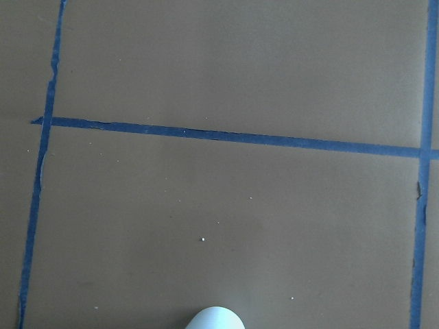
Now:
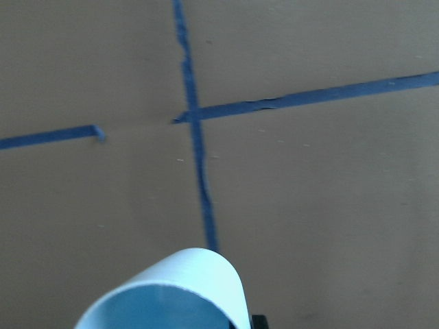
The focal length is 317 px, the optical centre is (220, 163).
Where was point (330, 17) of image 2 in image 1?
[155, 76]
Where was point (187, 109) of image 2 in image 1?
[43, 115]
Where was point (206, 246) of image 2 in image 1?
[28, 217]
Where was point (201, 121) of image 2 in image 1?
[51, 126]
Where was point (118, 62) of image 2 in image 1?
[5, 69]
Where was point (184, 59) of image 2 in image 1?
[52, 79]
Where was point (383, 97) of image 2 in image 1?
[176, 140]
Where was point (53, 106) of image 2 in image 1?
out of view
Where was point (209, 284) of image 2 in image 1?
out of view
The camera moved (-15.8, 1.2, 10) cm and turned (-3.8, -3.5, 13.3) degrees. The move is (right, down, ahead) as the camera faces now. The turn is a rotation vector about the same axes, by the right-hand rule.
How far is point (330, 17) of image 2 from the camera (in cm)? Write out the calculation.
Same point in image 1: (155, 76)
Lens distortion: small
Corrected for the turn = (155, 76) rotated by (3.8, 3.5, -13.3) degrees = (153, 70)
Parallax in x = 153 − 330 = -177 px
Pixels from centre = 153 − 220 = -67 px
Depth = (focal length × move right − pixels from centre × move ahead) / parallax = (317 × (-15.8) − (-67) × 10) / (-177) = (-5008.6 − (-670)) / (-177) = -4338.6 / (-177) = 24.5 cm
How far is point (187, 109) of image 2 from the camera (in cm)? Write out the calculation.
Same point in image 1: (43, 115)
Lens distortion: small
Corrected for the turn = (43, 115) rotated by (3.8, 3.5, -13.3) degrees = (58, 134)
Parallax in x = 58 − 187 = -129 px
Pixels from centre = 58 − 220 = -162 px
Depth = (focal length × move right − pixels from centre × move ahead) / parallax = (317 × (-15.8) − (-162) × 10) / (-129) = (-5008.6 − (-1620)) / (-129) = -3388.6 / (-129) = 26.3 cm
